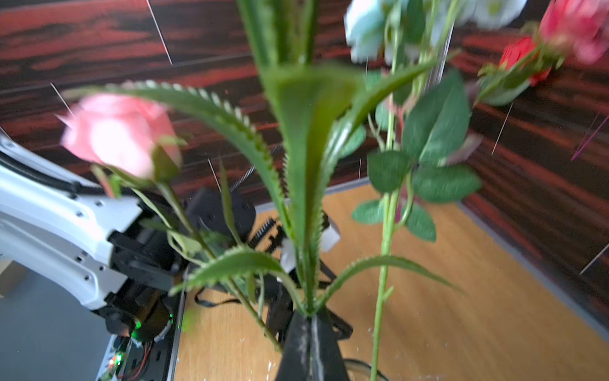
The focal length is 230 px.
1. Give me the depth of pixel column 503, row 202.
Approximately 53.2 cm.
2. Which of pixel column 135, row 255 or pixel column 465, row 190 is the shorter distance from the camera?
Pixel column 465, row 190.
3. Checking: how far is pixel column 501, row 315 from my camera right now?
Approximately 42.7 cm.
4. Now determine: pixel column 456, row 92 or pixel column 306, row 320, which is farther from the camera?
Pixel column 456, row 92.
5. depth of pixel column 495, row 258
Approximately 50.9 cm.
